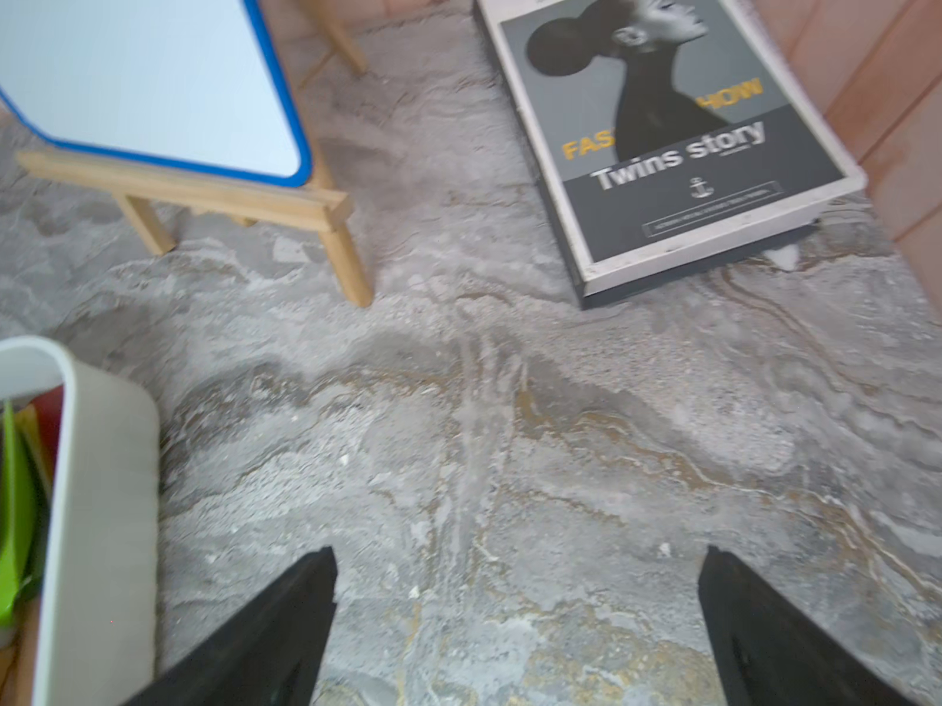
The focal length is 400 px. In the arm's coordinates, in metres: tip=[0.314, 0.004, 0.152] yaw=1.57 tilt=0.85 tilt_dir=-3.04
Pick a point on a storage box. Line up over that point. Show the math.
Storage box: at (691, 163)
Going straight down, the gripper lands at: (552, 541)
Gap right in the image ≈ 0.095 m
Gap up in the image ≈ 0.208 m
Image right, in the arm's axes = (cos(yaw), sin(yaw)) = (cos(1.57), sin(1.57)) = (0.001, 1.000)
Image up, in the arm's axes = (-sin(yaw), cos(yaw)) = (-1.000, 0.001)
Move = gap right × image right + gap up × image up = 0.095 × (0.001, 1.000) + 0.208 × (-1.000, 0.001) = (-0.208, 0.095) m
Goal = tip + move = (0.314, 0.004) + (-0.208, 0.095) = (0.106, 0.099) m
Length of the move = √((-0.208)² + 0.095²) = 0.229 m
Lined up to begin with (within 0.02 m)? 0.229 ≥ 0.02, so no
